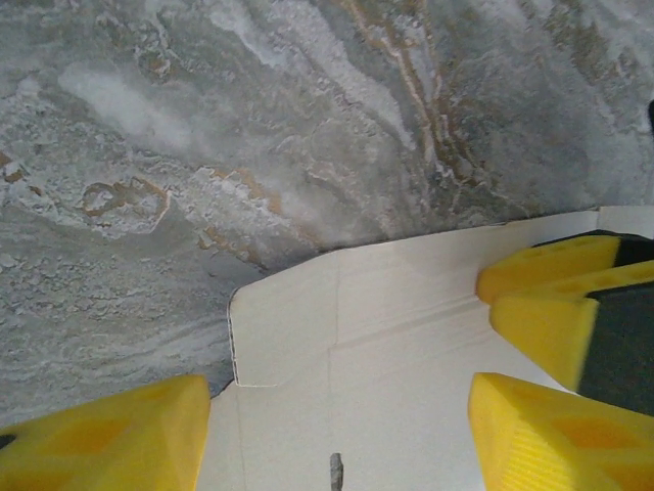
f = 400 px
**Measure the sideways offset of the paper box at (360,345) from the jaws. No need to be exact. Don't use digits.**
Ten millimetres to the right.

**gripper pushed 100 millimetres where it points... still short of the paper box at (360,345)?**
Nope.

